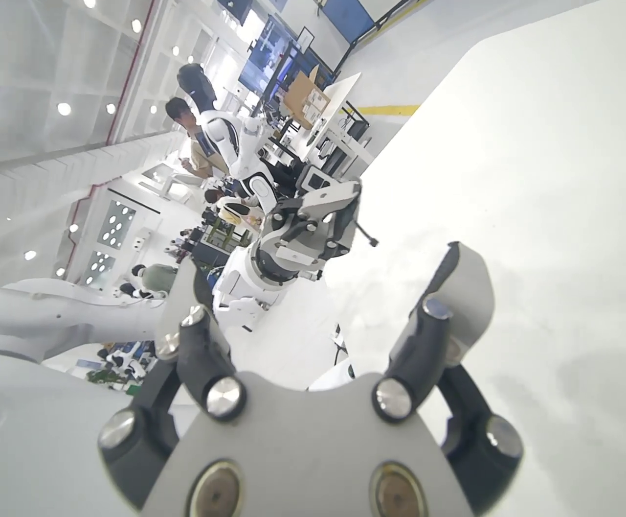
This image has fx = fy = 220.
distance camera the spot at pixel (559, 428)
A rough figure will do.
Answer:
162 mm.
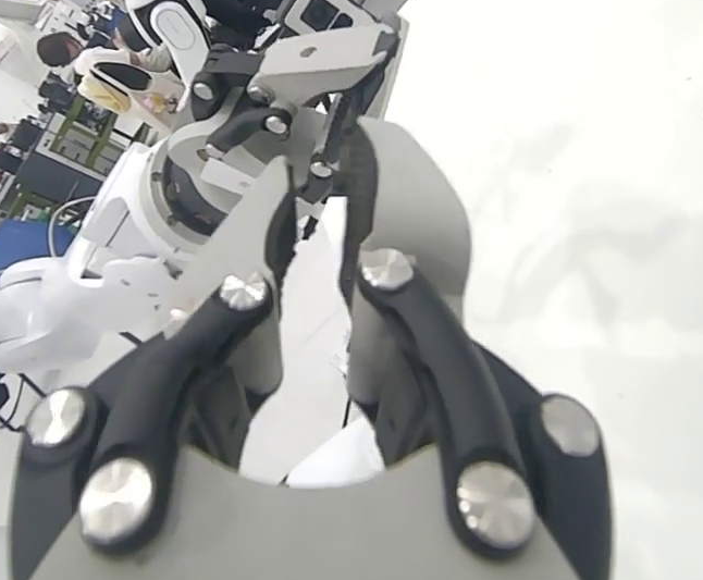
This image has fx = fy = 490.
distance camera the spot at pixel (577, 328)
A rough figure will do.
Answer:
291 mm.
